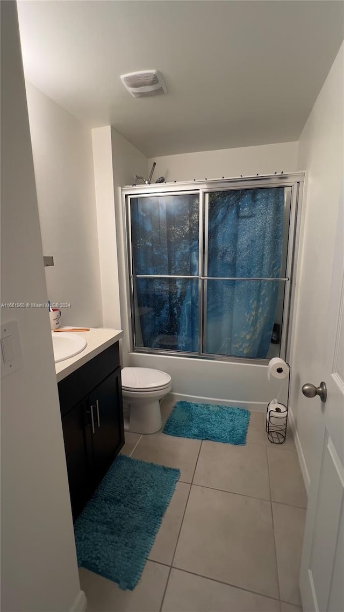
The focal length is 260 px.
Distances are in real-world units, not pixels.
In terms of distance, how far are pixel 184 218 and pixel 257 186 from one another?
655mm

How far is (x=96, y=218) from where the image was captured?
2.20 meters

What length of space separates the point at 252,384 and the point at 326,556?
1.49 metres

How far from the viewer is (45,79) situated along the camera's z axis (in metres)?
1.46

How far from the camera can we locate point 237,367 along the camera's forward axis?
227 cm

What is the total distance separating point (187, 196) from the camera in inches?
88.7

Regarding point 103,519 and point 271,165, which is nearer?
point 103,519

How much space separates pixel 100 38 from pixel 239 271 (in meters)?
1.68

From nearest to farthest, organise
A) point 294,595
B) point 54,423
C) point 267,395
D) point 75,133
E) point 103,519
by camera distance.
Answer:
1. point 54,423
2. point 294,595
3. point 103,519
4. point 75,133
5. point 267,395

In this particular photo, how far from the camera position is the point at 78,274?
199 cm

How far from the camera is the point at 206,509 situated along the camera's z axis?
144 cm

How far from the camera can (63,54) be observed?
1275mm

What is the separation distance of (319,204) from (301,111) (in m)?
0.75

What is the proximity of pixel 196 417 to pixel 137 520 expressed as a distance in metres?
0.95

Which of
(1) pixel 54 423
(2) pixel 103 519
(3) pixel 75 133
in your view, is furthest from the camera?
(3) pixel 75 133

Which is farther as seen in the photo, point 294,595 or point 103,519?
point 103,519

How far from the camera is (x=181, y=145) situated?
234 cm

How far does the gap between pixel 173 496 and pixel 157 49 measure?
2.38 meters

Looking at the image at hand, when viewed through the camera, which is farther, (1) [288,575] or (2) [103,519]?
(2) [103,519]

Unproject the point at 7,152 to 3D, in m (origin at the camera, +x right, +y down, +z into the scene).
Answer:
(-0.40, -0.37, 0.63)

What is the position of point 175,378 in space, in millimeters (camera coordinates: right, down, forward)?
(34, 697, 2479)

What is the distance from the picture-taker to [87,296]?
2.12 metres

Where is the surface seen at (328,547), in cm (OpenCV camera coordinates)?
(48, 74, 78)
